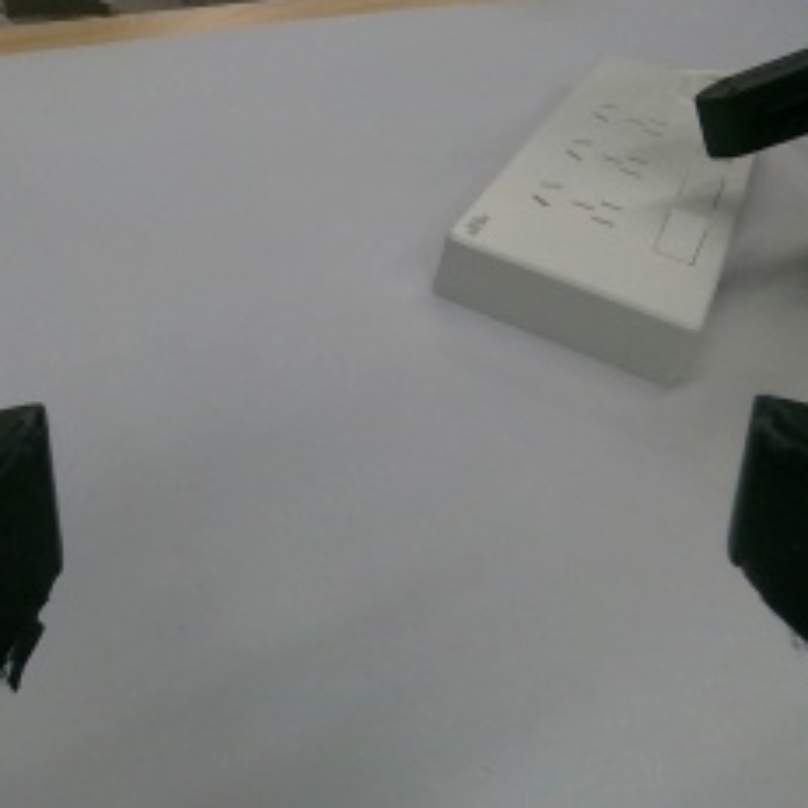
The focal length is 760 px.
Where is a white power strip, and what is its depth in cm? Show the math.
Position in the image: (585, 253)
Edge pixels: (515, 161), (726, 245)
Span in pixels = √((726 - 515)² + (245 - 161)²) = 227 px
Actual span ≈ 8.2 cm
Distance from the camera = focal length · actual span / span in pixels = 760 · 8.2 / 227 = 27.5 cm
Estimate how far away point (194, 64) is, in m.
0.396
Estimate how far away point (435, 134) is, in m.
0.360
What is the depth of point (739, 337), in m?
0.268
